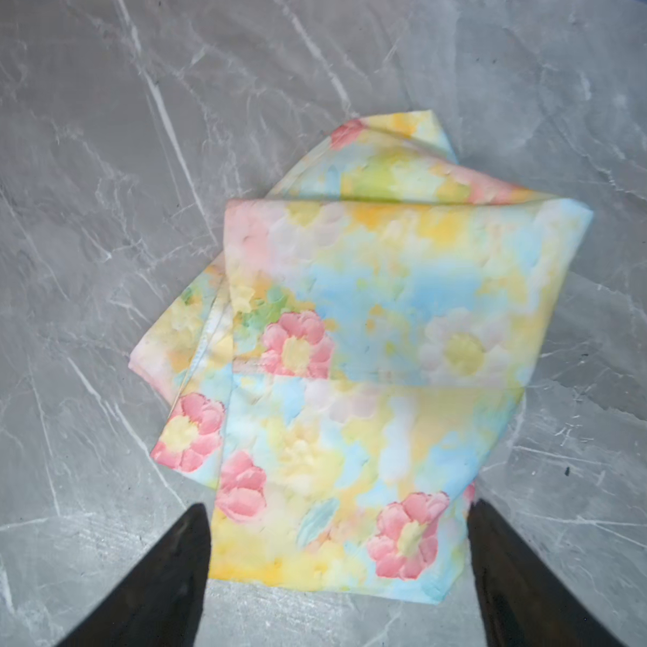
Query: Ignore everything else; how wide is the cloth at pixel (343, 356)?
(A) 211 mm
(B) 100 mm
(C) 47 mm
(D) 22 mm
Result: A
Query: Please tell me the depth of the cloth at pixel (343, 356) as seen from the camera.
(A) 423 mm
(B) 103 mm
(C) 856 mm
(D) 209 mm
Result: D
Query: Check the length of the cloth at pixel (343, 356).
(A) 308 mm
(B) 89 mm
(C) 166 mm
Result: A
